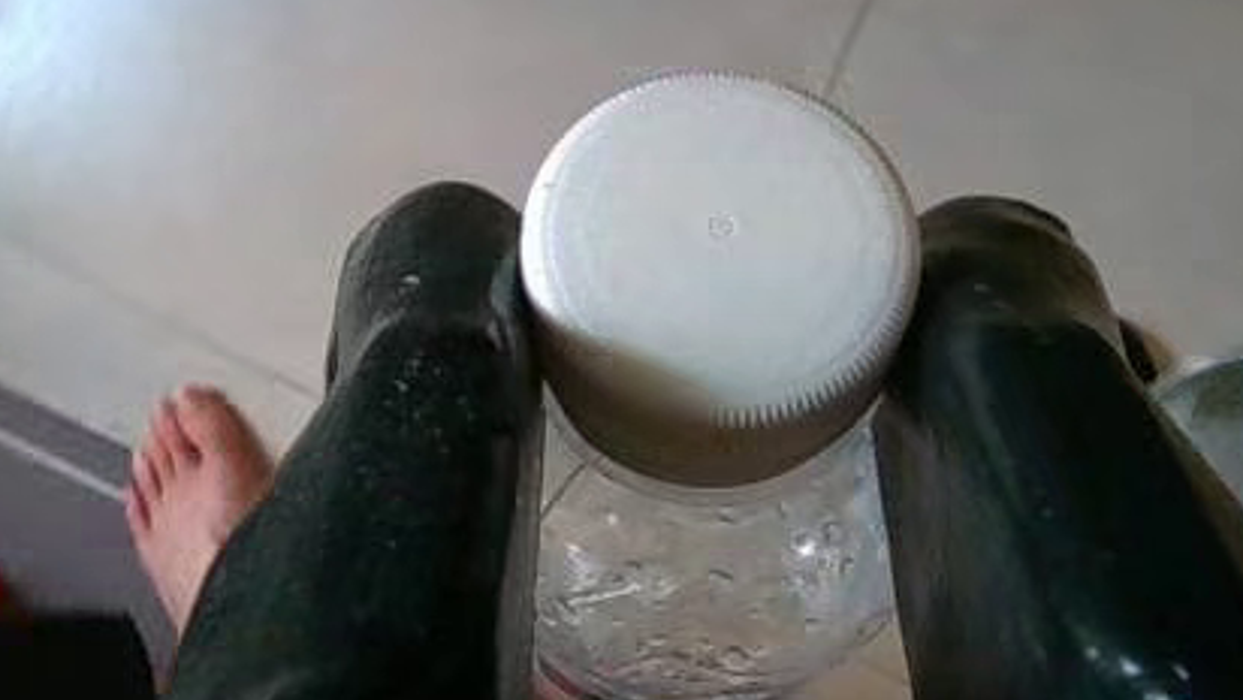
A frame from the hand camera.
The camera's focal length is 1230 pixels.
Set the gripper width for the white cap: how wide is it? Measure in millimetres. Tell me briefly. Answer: 26 mm wide.
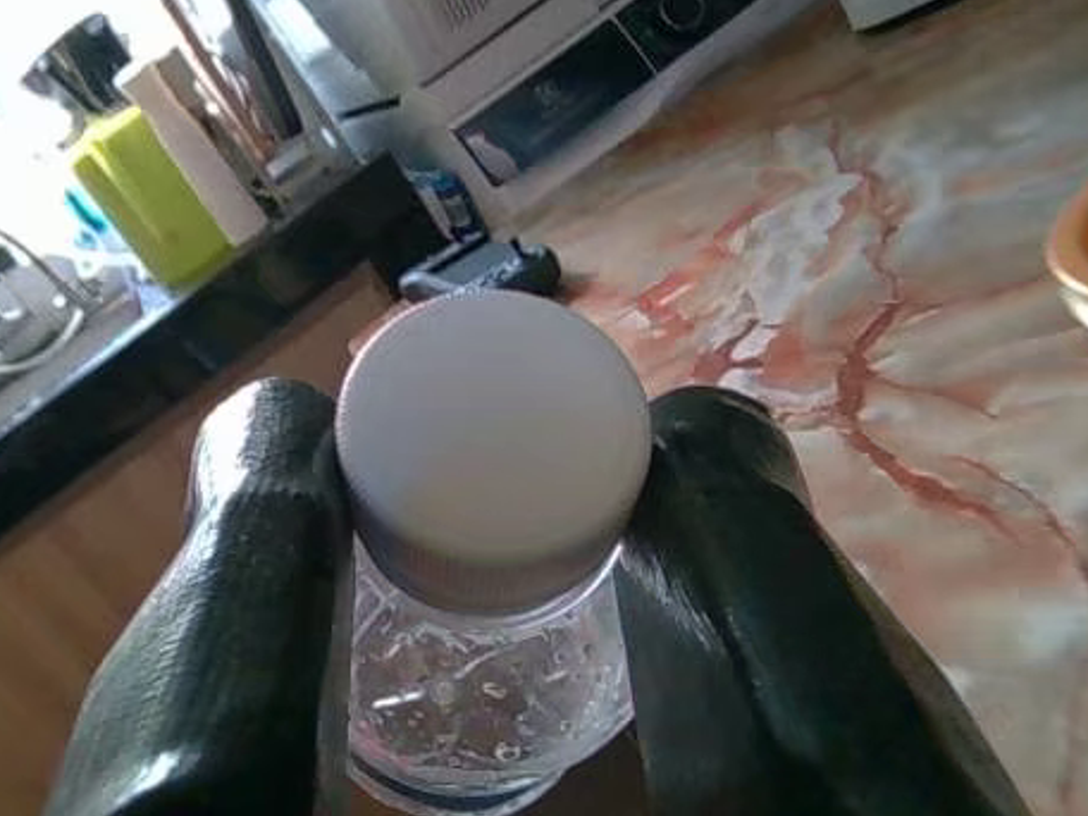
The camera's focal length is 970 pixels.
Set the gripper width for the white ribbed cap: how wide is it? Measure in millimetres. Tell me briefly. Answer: 28 mm wide.
